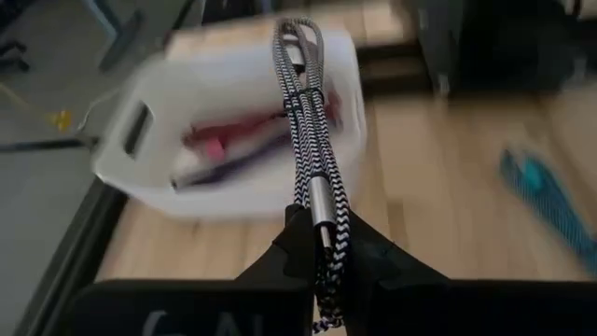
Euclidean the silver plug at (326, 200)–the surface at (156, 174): 23 centimetres
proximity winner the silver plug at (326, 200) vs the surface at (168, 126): the silver plug at (326, 200)
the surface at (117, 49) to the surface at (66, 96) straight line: 49 centimetres
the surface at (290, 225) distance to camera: 9 centimetres
